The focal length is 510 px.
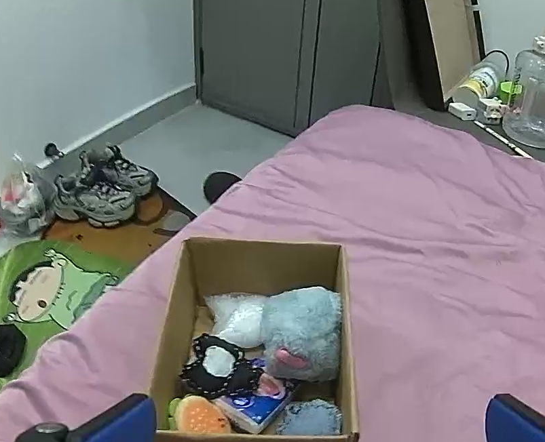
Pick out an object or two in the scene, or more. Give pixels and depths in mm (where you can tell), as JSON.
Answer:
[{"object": "blue tissue pack", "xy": [257, 409], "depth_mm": 390}, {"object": "grey-blue plush toy", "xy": [305, 325], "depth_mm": 385}, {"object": "pink bedsheet", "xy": [498, 267], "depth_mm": 558}, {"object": "large clear jug", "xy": [539, 94]}, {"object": "green cartoon rug", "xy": [50, 287], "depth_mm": 1125}, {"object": "orange burger-shaped toy", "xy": [203, 416], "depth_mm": 378}]

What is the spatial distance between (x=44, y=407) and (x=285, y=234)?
0.331m

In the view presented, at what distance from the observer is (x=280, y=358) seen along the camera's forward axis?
0.383 m

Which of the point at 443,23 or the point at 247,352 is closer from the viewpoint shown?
the point at 247,352

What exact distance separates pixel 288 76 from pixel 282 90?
0.200ft

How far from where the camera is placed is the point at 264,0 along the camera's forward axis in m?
1.481

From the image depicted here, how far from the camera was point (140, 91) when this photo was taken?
1.627 meters

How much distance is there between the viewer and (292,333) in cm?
37.8

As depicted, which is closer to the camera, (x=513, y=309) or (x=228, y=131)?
(x=513, y=309)

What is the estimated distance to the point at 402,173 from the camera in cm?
69.9

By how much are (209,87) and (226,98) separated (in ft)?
0.284

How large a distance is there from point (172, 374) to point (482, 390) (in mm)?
284

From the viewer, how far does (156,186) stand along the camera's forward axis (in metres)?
1.387

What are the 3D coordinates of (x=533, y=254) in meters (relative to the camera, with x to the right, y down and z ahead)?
(0.325, 0.036, 0.570)

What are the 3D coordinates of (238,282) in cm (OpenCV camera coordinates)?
(-3.3, 5.9, 48.8)

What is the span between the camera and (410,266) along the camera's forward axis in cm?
56.0

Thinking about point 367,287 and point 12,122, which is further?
point 12,122

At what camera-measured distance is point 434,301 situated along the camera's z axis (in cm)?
52.1
